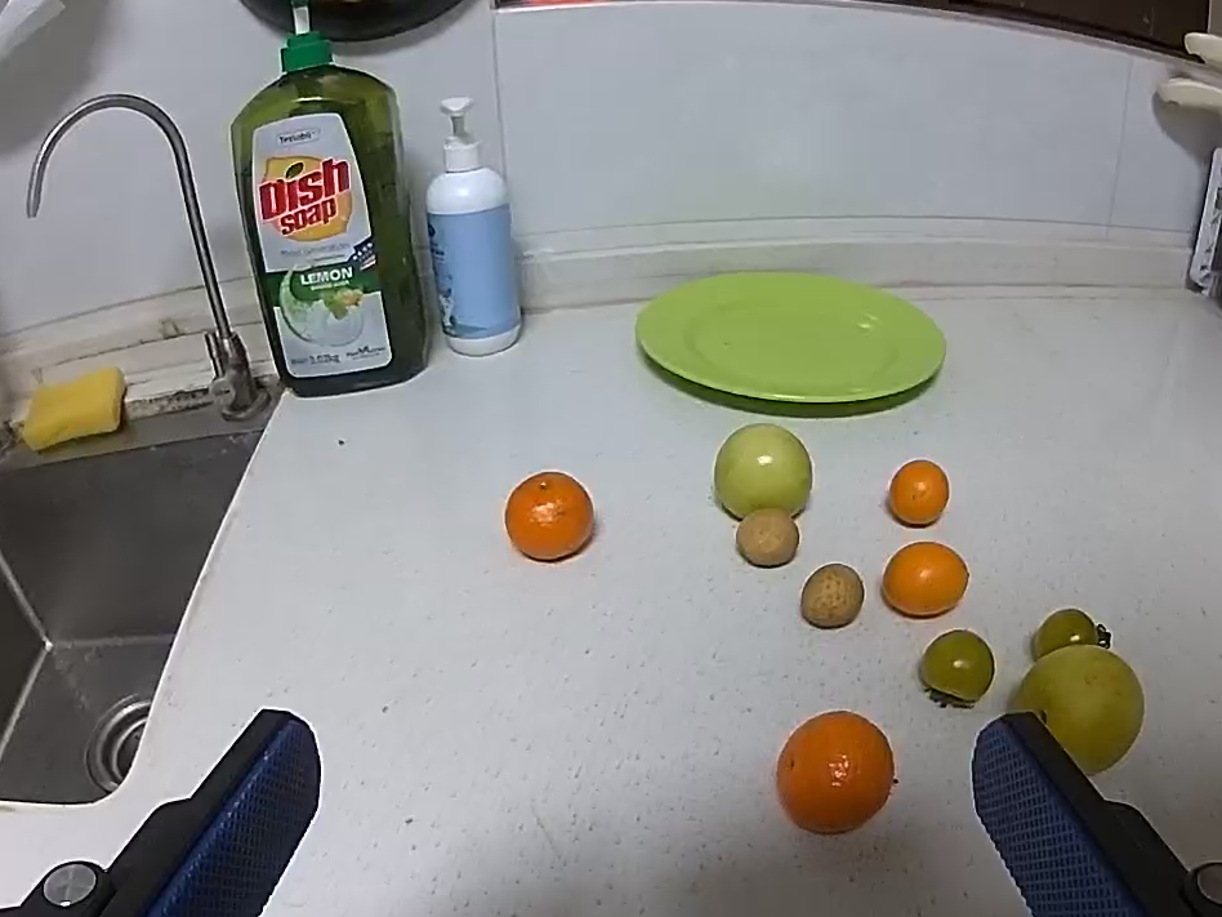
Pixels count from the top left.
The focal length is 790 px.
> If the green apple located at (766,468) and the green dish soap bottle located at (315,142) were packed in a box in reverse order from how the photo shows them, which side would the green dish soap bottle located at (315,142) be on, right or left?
right
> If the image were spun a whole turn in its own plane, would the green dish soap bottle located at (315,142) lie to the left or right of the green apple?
left
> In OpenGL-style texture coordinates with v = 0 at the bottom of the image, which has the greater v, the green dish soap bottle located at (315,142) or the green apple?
the green dish soap bottle
